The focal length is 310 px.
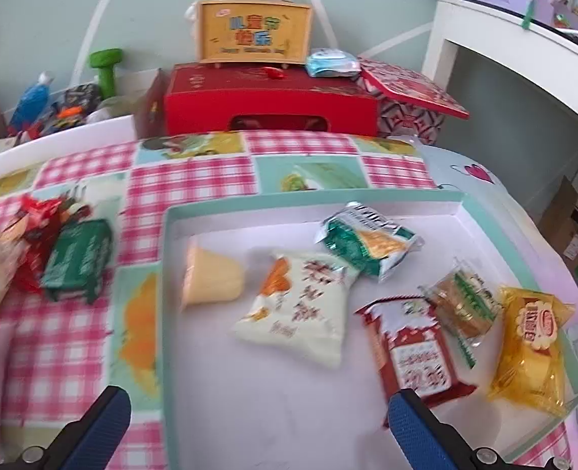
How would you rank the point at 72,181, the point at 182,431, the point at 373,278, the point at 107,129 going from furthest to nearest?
the point at 107,129
the point at 72,181
the point at 373,278
the point at 182,431

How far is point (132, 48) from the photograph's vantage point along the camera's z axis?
520 mm

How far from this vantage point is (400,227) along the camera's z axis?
22.9 centimetres

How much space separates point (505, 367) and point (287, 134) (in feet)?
1.07

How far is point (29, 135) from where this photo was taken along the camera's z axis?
428mm

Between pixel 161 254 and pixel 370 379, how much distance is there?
0.16 m

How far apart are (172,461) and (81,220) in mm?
233

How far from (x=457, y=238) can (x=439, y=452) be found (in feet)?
0.86

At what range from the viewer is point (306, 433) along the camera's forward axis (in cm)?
14.5

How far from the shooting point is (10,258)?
16.0 centimetres

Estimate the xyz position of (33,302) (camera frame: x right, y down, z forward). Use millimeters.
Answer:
(-203, 43, 183)

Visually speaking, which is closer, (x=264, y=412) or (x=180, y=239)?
(x=264, y=412)

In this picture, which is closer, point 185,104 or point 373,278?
point 373,278

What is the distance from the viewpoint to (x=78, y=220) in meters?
0.25

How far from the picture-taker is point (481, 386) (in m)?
0.17

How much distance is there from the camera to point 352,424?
0.15m

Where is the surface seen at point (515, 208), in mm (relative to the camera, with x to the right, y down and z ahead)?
(328, -57, 365)
